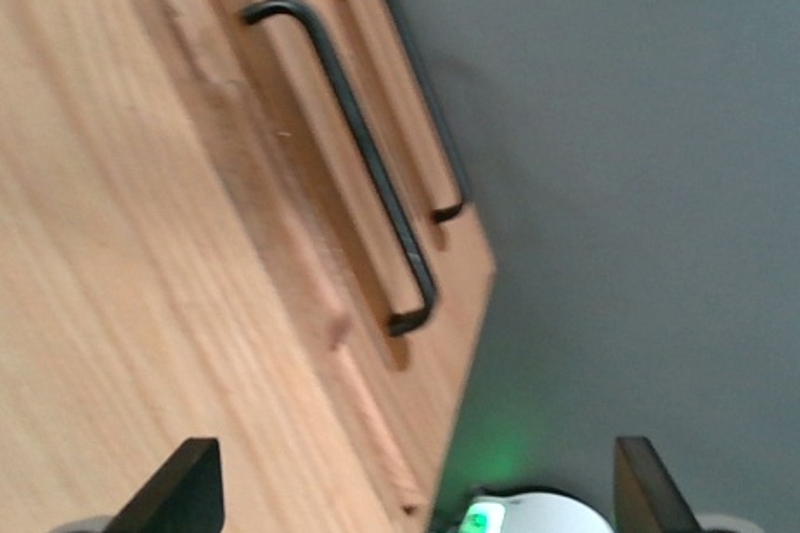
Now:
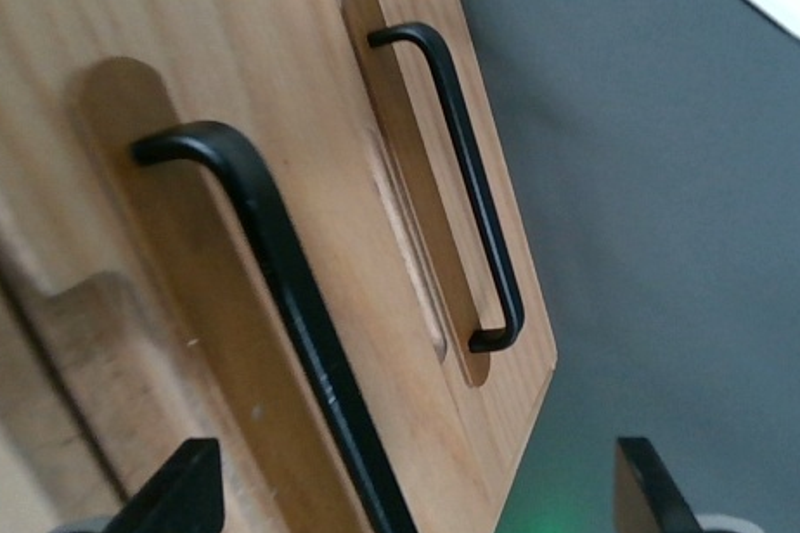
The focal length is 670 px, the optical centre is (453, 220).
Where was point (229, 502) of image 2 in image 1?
[313, 242]
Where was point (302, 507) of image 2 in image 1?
[353, 262]
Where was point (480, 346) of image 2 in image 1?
[441, 217]
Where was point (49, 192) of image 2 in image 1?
[208, 29]
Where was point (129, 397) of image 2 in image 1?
[257, 157]
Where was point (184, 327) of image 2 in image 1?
[278, 126]
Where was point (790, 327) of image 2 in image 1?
[662, 203]
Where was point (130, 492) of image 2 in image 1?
[265, 212]
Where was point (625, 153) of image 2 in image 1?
[525, 86]
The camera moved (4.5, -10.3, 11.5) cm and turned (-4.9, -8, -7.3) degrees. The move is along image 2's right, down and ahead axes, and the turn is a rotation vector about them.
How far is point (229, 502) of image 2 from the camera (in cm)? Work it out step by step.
Same point in image 1: (313, 242)
Lens distortion: small
Corrected for the turn = (313, 242) rotated by (4.9, 8, 7.3) degrees = (410, 173)
Disparity in y = 173 - 502 = -329 px
Pixels from centre = 173 - 220 = -47 px
Depth = (focal length * move down - pixels from centre * move ahead) / disparity = (670 * (-10.3) - (-47) * 11.5) / (-329) = (-6901 - (-540.5)) / (-329) = -6360.5 / (-329) = 19.3 cm
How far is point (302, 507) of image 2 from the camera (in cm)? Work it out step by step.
Same point in image 1: (353, 262)
Lens distortion: small
Corrected for the turn = (353, 262) rotated by (4.9, 8, 7.3) degrees = (446, 198)
Disparity in y = 198 - 507 = -309 px
Pixels from centre = 198 - 220 = -22 px
Depth = (focal length * move down - pixels from centre * move ahead) / disparity = (670 * (-10.3) - (-22) * 11.5) / (-309) = (-6901 - (-253)) / (-309) = -6648 / (-309) = 21.5 cm
